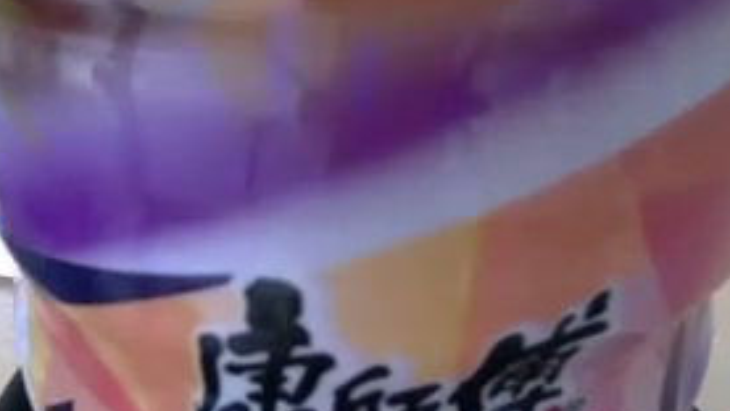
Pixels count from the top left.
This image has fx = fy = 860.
Input: What's the camera depth reading for point (612, 104)?
a: 0.056 m b: 0.081 m
Output: a
Input: Let me know the depth of point (544, 196).
a: 0.088 m b: 0.058 m
Output: b
Input: How far is point (462, 135) from me, looking through this camera?
a: 0.055 m b: 0.091 m c: 0.252 m d: 0.151 m
Output: a
Input: Tell me the distance from the camera to point (478, 393).
a: 0.063 m b: 0.105 m
Output: a
Input: Estimate the real-world distance between point (488, 314) and point (478, 393).
Output: 0.007 m
Input: What's the depth of point (420, 14) in this frame?
a: 0.026 m b: 0.101 m c: 0.201 m d: 0.051 m
Output: d
